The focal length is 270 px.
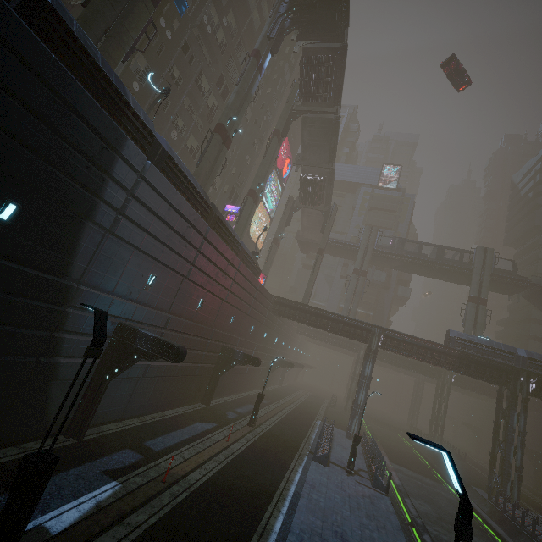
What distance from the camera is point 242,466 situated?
14.2m

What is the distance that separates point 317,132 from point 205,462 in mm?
37747

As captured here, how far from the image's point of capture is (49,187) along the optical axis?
8641mm

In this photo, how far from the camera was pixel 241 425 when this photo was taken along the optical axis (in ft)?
67.4

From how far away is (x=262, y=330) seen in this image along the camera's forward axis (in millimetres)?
33688

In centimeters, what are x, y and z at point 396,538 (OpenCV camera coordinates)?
(583, 1239, 1256)

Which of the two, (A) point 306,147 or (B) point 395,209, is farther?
(B) point 395,209

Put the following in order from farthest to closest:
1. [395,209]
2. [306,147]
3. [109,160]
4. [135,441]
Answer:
[395,209]
[306,147]
[135,441]
[109,160]

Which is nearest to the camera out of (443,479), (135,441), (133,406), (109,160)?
(109,160)

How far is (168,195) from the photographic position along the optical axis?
1347cm

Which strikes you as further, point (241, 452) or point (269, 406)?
point (269, 406)

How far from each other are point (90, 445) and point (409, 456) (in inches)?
1537

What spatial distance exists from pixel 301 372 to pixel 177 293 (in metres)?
69.8

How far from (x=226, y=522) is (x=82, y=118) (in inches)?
584

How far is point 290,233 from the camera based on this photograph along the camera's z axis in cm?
7938

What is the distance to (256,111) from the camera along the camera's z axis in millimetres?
40781

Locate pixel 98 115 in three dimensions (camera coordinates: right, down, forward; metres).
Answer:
(-6.03, -5.44, 9.48)

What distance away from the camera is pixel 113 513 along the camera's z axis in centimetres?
822

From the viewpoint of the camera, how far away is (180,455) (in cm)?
1305

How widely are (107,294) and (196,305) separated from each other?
290 inches

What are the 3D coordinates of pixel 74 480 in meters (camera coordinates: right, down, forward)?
(-6.53, 6.98, 9.02)

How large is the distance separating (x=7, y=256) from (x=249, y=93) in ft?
81.2

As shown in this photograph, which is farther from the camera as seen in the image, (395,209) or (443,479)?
(395,209)
